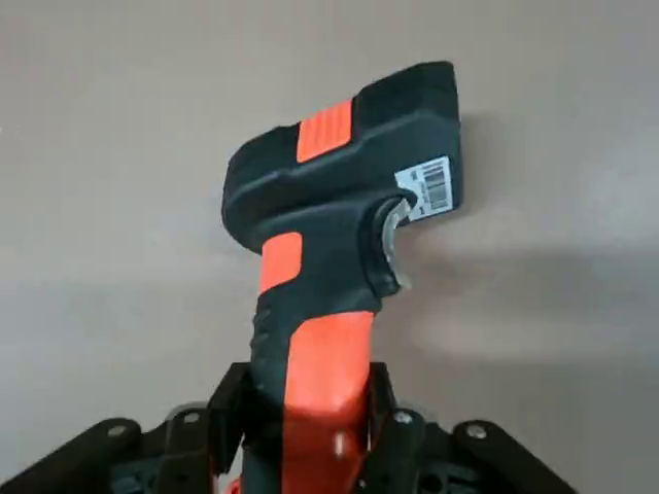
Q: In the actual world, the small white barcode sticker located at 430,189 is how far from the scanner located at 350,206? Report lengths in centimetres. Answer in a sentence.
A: From the small white barcode sticker located at 430,189 to the scanner located at 350,206 it is 2.9 cm.
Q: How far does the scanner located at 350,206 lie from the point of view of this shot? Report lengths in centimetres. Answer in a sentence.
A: The scanner located at 350,206 appears at a camera distance of 13.5 cm.
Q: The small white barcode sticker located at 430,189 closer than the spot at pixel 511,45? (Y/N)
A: Y
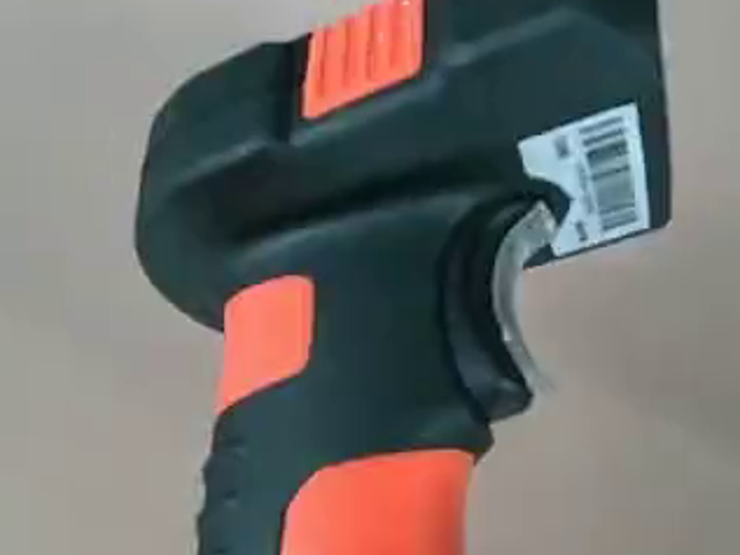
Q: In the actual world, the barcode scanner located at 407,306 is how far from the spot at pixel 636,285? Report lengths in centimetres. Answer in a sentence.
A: From the barcode scanner located at 407,306 to the spot at pixel 636,285 it is 27.2 cm.
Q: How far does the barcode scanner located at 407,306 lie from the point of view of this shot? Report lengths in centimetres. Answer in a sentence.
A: The barcode scanner located at 407,306 appears at a camera distance of 14.7 cm.
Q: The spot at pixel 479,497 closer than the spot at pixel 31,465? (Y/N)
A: Y
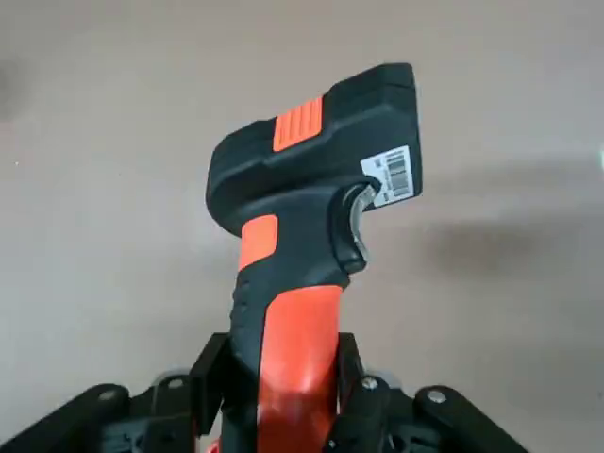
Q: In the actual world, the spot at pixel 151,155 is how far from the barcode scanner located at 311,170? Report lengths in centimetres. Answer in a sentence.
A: From the spot at pixel 151,155 to the barcode scanner located at 311,170 it is 45.9 cm.
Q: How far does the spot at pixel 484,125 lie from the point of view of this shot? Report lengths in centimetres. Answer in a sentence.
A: The spot at pixel 484,125 appears at a camera distance of 40.1 cm.
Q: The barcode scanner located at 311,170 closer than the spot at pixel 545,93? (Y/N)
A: Y
